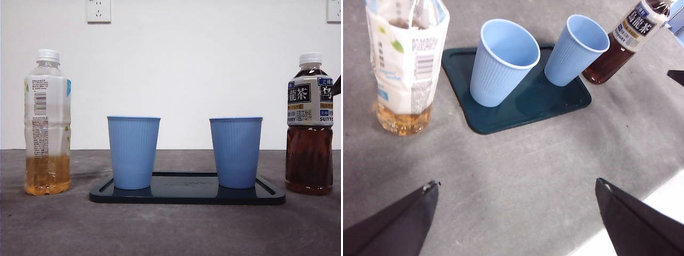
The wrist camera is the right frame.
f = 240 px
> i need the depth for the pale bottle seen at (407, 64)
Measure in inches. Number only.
8.1
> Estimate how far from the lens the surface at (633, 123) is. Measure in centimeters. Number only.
51.7
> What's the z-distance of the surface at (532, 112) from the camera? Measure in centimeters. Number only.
41.4
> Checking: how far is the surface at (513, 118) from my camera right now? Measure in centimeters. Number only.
39.3
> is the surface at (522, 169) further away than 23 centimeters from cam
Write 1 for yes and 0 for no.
1
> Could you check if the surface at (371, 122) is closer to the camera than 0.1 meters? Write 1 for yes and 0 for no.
0
